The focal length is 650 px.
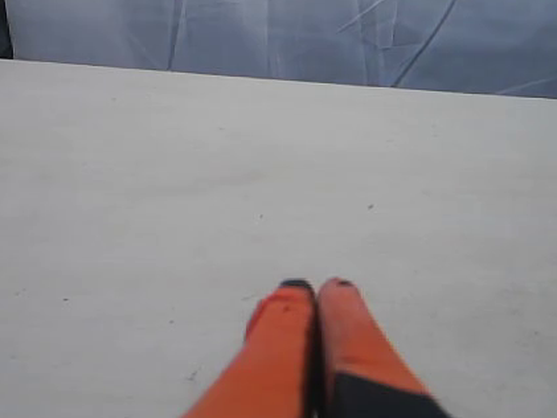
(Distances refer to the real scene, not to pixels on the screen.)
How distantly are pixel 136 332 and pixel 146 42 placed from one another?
1.637 feet

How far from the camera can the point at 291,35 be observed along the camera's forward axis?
2.600ft

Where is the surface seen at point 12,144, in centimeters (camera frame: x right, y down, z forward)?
(-21.4, -5.3, 53.9)

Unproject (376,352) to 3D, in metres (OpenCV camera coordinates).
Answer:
(0.013, 0.020, 0.091)

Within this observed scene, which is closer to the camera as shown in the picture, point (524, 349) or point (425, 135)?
point (524, 349)

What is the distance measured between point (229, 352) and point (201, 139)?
0.248 meters

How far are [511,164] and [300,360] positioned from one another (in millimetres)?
516

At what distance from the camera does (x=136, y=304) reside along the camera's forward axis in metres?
0.392

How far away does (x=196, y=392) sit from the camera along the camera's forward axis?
34.2 centimetres

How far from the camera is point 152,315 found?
0.386m

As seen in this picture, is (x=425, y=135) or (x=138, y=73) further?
(x=138, y=73)

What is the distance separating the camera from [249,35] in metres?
0.790

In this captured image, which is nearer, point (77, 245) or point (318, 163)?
point (77, 245)

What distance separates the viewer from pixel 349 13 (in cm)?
78.0

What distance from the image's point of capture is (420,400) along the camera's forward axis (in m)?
0.080

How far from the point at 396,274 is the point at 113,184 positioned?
8.74 inches

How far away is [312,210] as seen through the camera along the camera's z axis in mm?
483

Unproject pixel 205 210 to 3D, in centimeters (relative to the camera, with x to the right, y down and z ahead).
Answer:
(-5.2, 0.1, 47.5)

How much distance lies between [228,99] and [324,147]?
4.98 inches

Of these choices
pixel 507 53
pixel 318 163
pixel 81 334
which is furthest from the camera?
pixel 507 53

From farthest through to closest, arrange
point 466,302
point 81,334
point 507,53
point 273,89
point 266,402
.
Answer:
point 507,53
point 273,89
point 466,302
point 81,334
point 266,402

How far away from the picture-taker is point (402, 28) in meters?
0.789

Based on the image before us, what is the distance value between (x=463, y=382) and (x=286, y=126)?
0.308 m
